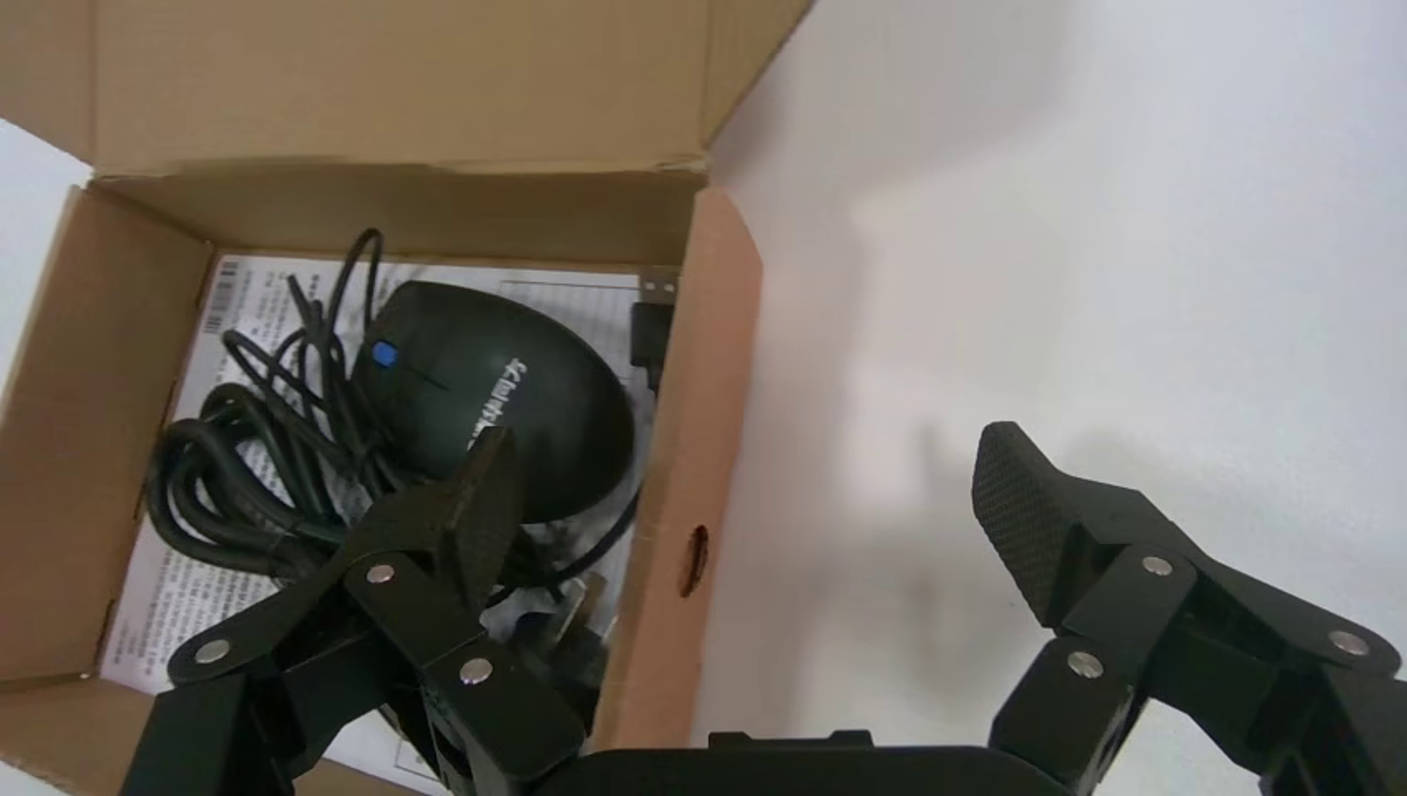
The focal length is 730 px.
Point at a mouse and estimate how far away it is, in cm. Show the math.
Location: (472, 364)
Opposite edges: (365, 338), (629, 463)
Apparent span = √((629 − 365)² + (463 − 338)²) = 292 px
True span ≈ 8.5 cm
Depth = focal length × true span / apparent span = 730 × 8.5 / 292 = 21.2 cm
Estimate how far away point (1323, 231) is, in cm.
18.5
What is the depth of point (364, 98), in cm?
19.9
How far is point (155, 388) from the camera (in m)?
0.27
